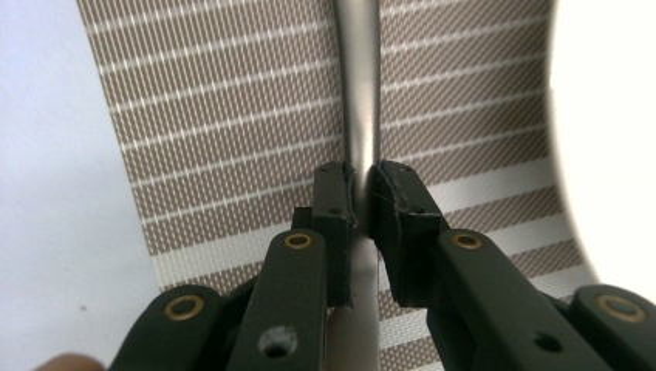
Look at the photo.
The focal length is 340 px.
How much distance separates the camera from the striped placemat near (234,116)?
Options: 12 centimeters | 20 centimeters | 33 centimeters

12 centimeters

Guess how far the surface at (519,138) is from the lens.
Options: 13 centimeters | 23 centimeters

13 centimeters

Need depth of the surface at (2,146) from the camera.
Options: 18 centimeters | 11 centimeters

11 centimeters

Now find how far the striped placemat near (234,116) is from the surface at (192,197).
Options: 9 centimeters | 5 centimeters | 3 centimeters | 14 centimeters

3 centimeters

Compute the depth of the surface at (192,197) in camera coordinates.
Options: 40 centimeters | 6 centimeters | 12 centimeters | 22 centimeters

12 centimeters

Tell me how far into the scene the surface at (597,17) sits, measured from the camera.
Options: 10 centimeters | 16 centimeters | 45 centimeters | 27 centimeters

10 centimeters

